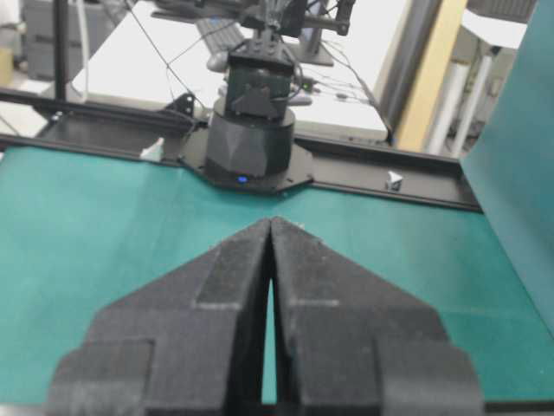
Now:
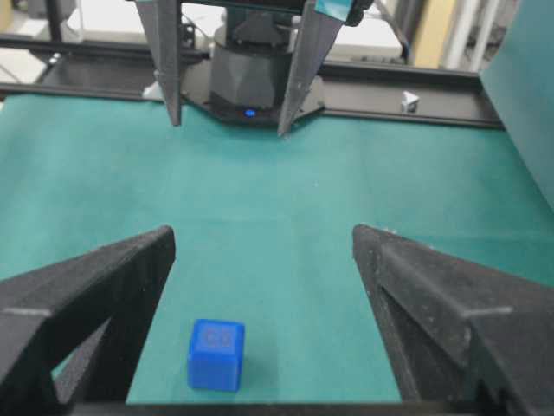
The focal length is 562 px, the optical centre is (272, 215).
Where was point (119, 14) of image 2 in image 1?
[125, 80]
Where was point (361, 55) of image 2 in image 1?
[349, 135]
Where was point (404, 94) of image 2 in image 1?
[389, 173]
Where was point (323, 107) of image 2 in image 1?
[312, 180]
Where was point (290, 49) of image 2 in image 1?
[284, 123]
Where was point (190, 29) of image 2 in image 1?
[189, 98]
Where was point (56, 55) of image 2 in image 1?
[59, 112]
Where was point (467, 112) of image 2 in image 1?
[448, 194]
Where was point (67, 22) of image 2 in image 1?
[72, 84]
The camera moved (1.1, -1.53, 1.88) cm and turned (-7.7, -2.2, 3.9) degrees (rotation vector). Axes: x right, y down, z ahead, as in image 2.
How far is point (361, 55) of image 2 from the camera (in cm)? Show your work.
Match in image 1: (349, 135)
Lens distortion: small
Without the rotation = (349, 135) rotated by (7.7, 2.2, -3.9) degrees = (365, 49)
Shift in y = 49 - 55 = -6 px, too small to triangulate
Depth by eye ≈ 104.3 cm
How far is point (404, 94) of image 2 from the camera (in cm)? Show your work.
Match in image 1: (389, 173)
Lens distortion: small
Without the rotation = (389, 173) rotated by (7.7, 2.2, -3.9) degrees = (409, 86)
Shift in y = 86 - 94 = -8 px, too small to triangulate
Depth by eye ≈ 79.2 cm
